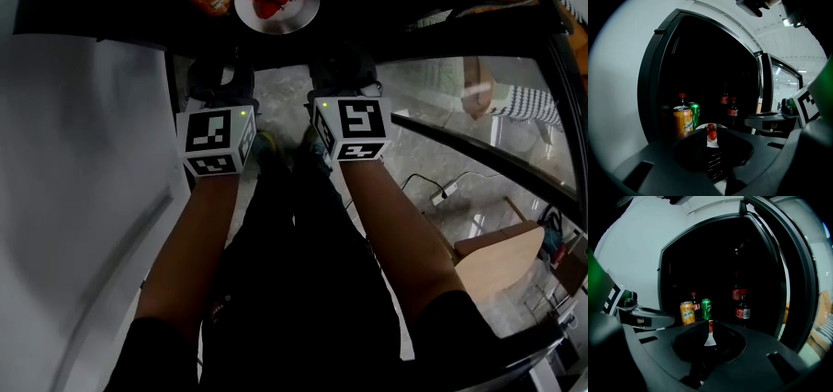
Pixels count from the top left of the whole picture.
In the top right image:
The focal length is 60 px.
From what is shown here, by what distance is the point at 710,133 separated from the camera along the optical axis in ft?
0.61

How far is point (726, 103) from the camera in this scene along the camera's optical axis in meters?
0.31

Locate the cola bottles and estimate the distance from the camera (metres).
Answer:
[732,111], 0.269 metres

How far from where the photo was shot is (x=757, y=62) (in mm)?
202

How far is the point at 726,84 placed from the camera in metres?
0.33

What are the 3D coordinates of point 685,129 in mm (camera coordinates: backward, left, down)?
(-147, 74, 90)

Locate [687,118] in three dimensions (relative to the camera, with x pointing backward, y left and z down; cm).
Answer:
(-15.2, 6.7, 5.6)

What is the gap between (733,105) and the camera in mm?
284

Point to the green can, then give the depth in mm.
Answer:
(695, 113), 263 mm

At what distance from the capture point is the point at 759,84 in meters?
0.21

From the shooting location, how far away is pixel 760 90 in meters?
0.23

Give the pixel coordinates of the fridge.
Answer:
(651, 77)

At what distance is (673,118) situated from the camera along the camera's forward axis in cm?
13.8
